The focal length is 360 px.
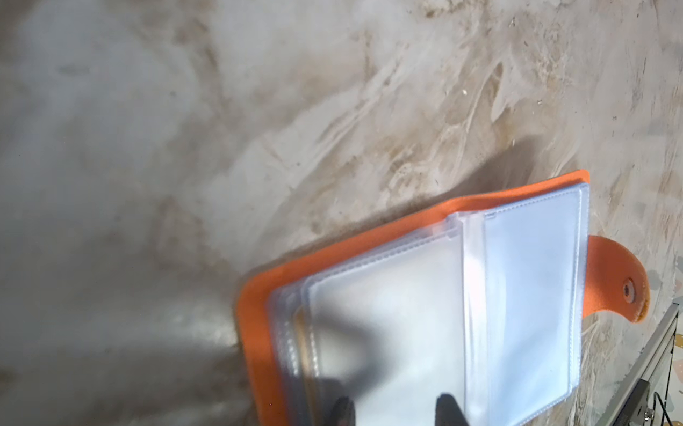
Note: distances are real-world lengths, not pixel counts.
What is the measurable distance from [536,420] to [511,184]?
0.469 ft

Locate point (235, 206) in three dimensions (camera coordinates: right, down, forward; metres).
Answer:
(-0.022, -0.001, 0.083)

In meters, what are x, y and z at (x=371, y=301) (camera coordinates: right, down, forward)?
(0.009, 0.023, 0.100)

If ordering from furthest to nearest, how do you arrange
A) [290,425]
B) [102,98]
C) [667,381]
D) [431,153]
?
[667,381] > [431,153] > [290,425] > [102,98]

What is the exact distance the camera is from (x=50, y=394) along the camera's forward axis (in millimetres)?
69

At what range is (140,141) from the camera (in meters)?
0.072

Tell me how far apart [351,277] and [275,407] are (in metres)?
0.034

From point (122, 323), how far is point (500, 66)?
0.461ft

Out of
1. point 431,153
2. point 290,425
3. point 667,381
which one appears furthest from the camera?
point 667,381

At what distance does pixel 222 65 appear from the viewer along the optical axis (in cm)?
7.8

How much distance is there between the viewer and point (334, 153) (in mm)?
96

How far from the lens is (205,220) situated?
0.080 meters

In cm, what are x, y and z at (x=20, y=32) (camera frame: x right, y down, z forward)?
(-4.7, -2.5, 6.2)

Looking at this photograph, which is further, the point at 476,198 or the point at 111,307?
the point at 476,198

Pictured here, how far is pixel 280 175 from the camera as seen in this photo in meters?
0.088

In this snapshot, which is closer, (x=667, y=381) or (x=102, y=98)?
(x=102, y=98)

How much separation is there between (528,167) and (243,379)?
0.142 meters

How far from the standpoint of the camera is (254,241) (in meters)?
0.087

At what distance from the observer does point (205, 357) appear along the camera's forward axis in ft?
0.273

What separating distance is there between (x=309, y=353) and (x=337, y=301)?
14mm

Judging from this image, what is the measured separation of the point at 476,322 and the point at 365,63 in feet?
0.292

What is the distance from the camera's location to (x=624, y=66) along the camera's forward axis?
223 mm

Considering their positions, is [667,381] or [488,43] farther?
[667,381]
